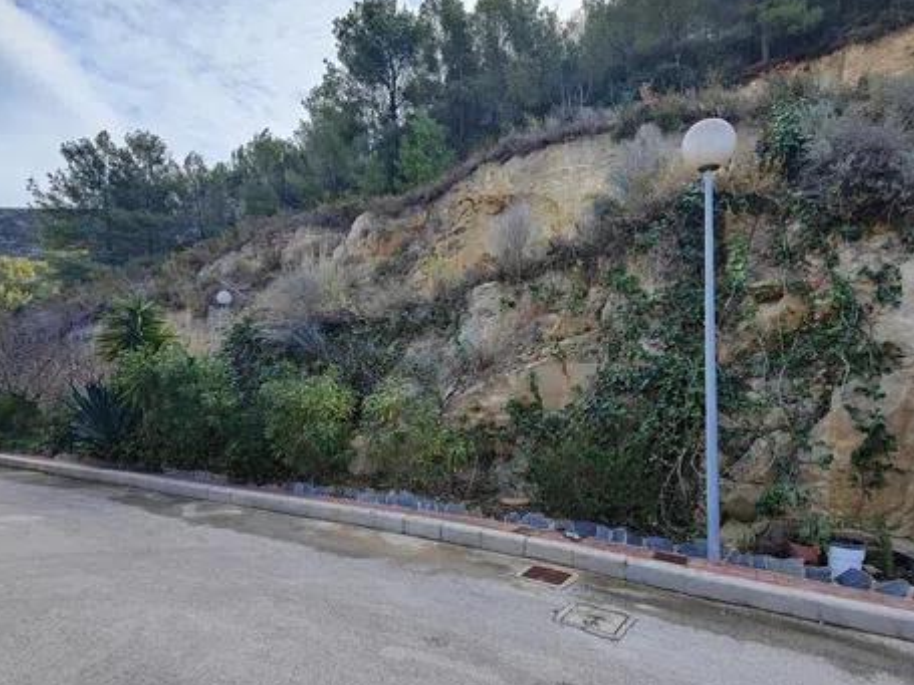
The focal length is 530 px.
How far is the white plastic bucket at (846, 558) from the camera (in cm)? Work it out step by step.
Opposite edges: (826, 558), (865, 558)
Physical span ≈ 30.1 cm
Apparent span = 865 - 826 = 39 px
Distance = focal length * physical span / apparent span = 530 * 30.1 / 39 = 409.1 cm
